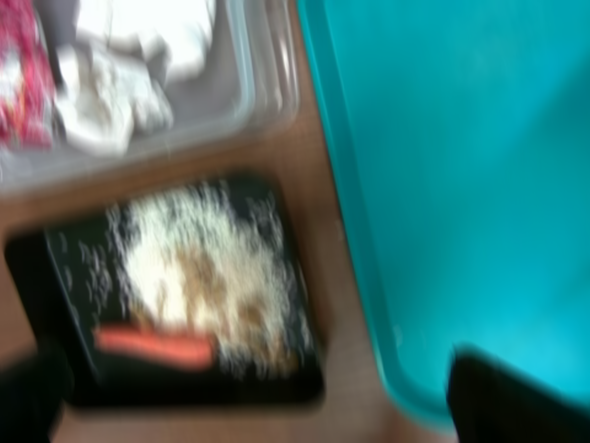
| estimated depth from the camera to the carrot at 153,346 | 35 cm |
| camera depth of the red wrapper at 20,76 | 31 cm |
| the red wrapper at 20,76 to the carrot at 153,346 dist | 26 cm |
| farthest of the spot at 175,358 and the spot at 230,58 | the spot at 175,358 |
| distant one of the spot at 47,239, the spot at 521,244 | the spot at 47,239 |
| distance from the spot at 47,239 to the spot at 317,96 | 30 cm |
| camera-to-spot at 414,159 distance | 28 cm |
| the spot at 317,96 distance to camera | 27 cm |
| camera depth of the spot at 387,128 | 28 cm |
